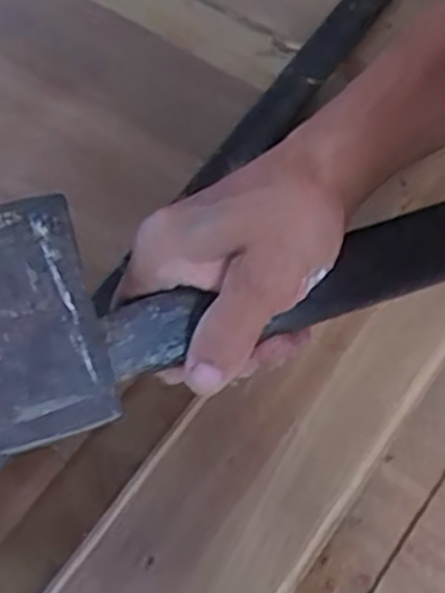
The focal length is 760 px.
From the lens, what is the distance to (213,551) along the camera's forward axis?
43.9 cm

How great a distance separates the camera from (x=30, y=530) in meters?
0.445

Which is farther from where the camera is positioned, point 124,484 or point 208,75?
point 208,75

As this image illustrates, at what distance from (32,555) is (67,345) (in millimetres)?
173

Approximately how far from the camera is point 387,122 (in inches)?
14.24

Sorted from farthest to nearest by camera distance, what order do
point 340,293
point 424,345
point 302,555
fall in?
point 424,345
point 302,555
point 340,293

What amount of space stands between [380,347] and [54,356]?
9.05 inches

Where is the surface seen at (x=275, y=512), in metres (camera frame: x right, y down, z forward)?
(0.032, 0.130, 0.449)

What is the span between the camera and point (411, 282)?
15.44 inches

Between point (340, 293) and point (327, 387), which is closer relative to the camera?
point (340, 293)

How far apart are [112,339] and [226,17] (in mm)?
376

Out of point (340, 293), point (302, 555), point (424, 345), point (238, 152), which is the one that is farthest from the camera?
point (238, 152)

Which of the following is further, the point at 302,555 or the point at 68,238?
the point at 302,555

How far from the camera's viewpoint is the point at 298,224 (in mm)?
330

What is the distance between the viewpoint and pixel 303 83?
0.581 m

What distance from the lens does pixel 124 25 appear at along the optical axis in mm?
624

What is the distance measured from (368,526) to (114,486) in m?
0.157

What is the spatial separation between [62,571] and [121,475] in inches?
2.57

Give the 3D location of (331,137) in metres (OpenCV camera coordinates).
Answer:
(0.049, -0.071, 0.346)

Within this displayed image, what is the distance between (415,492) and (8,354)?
26.5 centimetres

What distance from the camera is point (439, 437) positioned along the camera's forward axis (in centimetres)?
47.2

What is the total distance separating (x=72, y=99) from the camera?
59.2cm

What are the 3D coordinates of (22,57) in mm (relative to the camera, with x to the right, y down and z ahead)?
(-152, -182, 599)
